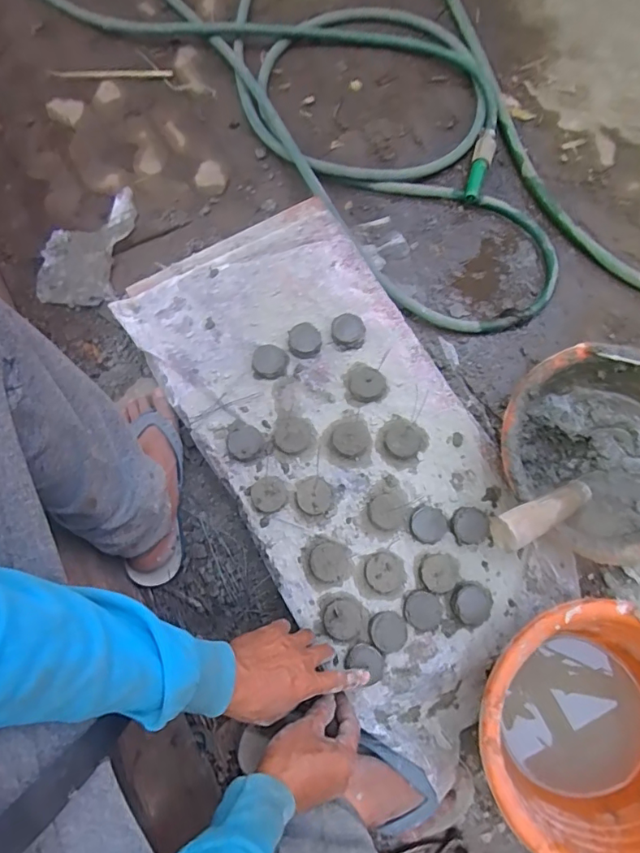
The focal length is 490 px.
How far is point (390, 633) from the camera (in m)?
0.564
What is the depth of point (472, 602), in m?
0.562
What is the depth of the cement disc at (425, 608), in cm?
57.2
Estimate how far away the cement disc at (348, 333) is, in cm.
65.7
